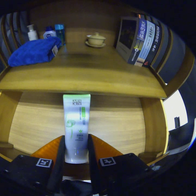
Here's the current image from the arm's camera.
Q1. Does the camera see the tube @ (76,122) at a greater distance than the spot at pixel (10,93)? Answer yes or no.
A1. no

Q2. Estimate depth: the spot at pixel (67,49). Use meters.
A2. approximately 0.313 meters

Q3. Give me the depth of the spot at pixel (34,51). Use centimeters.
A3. approximately 18.6 centimeters

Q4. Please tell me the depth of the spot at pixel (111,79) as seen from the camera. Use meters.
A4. approximately 0.231 meters

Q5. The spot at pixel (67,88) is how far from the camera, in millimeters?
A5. approximately 188 millimeters

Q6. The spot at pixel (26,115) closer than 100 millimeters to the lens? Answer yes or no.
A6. no

